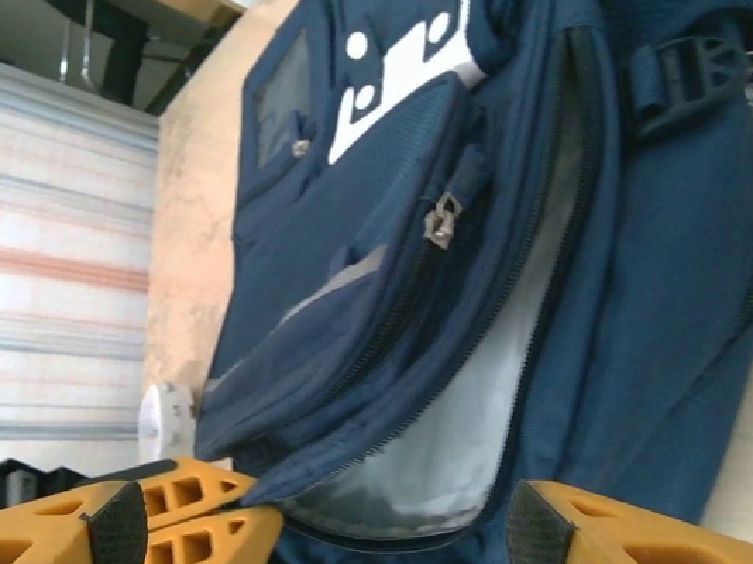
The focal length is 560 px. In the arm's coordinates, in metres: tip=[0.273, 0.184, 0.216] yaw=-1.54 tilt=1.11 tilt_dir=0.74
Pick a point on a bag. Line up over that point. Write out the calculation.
Bag: pixel (499, 212)
Where the gripper would land: (727, 484)
Error right in the picture ~ -0.016 m
Error up in the picture ~ 0.084 m
Picture right, in the arm's axes = (cos(yaw), sin(yaw)) = (cos(-1.54), sin(-1.54)) = (0.031, -1.000)
Picture up, in the arm's axes = (-sin(yaw), cos(yaw)) = (1.000, 0.031)
Move = error right * picture right + error up * picture up = -0.016 * (0.031, -1.000) + 0.084 * (1.000, 0.031) = (0.084, 0.019) m
Goal = tip + move = (0.273, 0.184) + (0.084, 0.019) = (0.357, 0.203) m
Length of the move = sqrt(0.084**2 + 0.019**2) = 0.086 m
Lined up before moving (within 0.02 m)? 0.086 >= 0.02, so no
